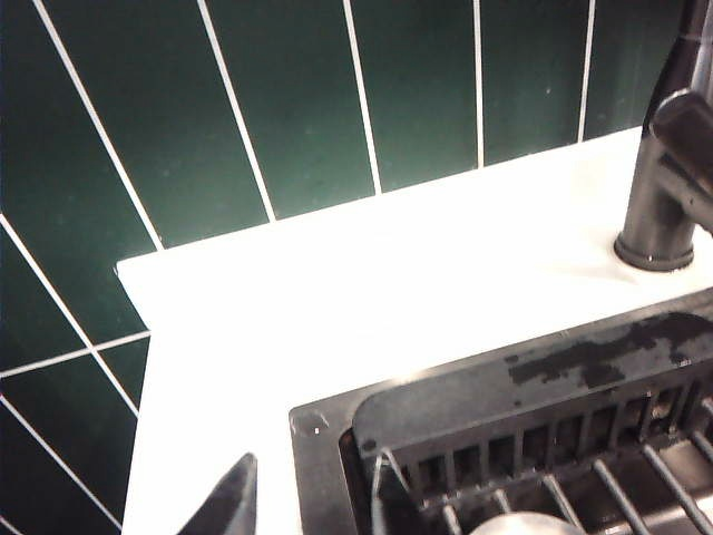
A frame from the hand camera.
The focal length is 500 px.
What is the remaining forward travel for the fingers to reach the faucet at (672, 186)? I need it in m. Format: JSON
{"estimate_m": 0.215}

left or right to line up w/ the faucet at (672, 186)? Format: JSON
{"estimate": "right"}

